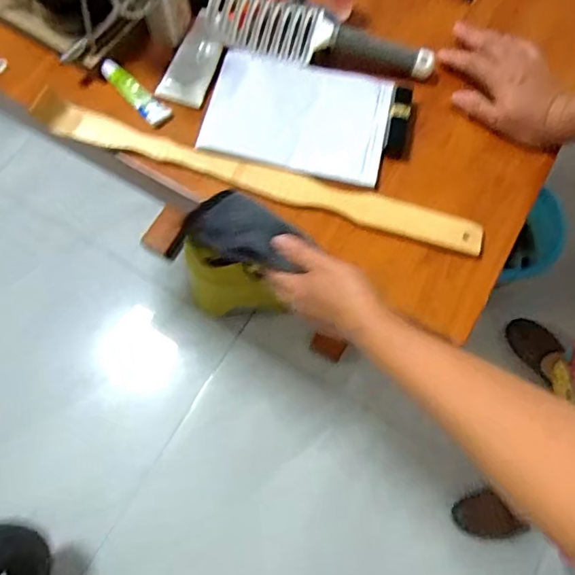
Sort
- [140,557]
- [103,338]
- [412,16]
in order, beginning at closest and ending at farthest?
[412,16], [140,557], [103,338]

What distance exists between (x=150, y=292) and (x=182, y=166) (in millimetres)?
748

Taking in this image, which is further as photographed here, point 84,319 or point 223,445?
point 84,319

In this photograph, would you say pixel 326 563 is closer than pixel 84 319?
Yes

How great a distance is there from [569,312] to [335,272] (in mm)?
1241

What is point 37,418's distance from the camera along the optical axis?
1.145 metres

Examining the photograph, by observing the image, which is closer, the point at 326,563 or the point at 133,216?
the point at 326,563

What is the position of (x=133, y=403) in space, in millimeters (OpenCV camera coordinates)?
(-350, 264, 1145)

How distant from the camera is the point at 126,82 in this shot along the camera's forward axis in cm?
53.8

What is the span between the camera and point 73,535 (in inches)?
39.92

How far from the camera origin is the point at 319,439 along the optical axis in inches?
43.59

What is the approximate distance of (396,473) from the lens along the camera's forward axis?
1.081 metres

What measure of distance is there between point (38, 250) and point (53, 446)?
0.497 meters

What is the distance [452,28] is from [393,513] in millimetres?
930

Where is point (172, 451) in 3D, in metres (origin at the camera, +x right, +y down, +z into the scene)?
(-0.249, 0.357, 1.094)

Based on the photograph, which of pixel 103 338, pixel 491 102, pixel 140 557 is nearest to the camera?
pixel 491 102

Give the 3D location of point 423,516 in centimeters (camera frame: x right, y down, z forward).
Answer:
(29.1, 48.8, 107.5)

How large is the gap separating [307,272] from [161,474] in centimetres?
79.6

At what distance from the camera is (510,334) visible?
1145mm

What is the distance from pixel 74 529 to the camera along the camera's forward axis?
3.335ft

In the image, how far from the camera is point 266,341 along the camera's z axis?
3.914ft

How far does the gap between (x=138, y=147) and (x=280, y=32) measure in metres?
0.203

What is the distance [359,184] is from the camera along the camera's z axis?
50.7 cm
